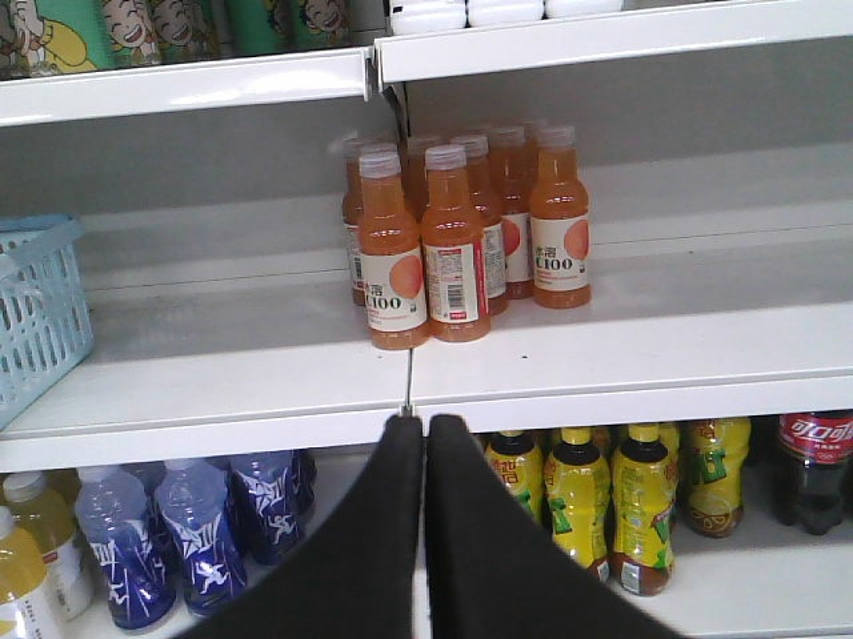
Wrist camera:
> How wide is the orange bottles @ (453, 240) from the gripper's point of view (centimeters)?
Somewhere near 5.8 cm.
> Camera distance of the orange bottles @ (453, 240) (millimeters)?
The depth is 646 mm.
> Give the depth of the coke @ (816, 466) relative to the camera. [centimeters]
The depth is 75.1 cm.
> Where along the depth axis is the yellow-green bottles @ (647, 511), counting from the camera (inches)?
27.0 in from the camera.
